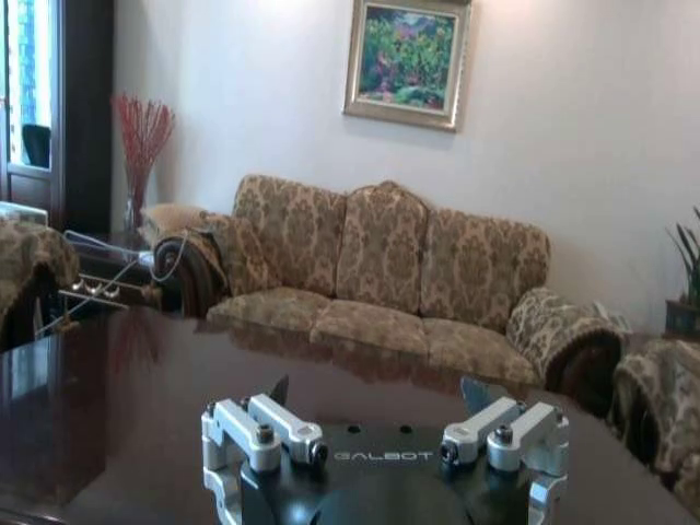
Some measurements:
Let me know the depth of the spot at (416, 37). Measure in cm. 241.6 centimeters
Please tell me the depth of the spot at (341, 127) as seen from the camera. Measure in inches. 100.6 inches
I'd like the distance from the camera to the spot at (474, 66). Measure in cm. 241.3 centimeters
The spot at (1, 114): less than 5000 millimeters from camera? Yes
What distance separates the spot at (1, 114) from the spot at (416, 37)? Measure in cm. 284.8 centimeters
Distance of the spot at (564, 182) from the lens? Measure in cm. 241.5 centimeters
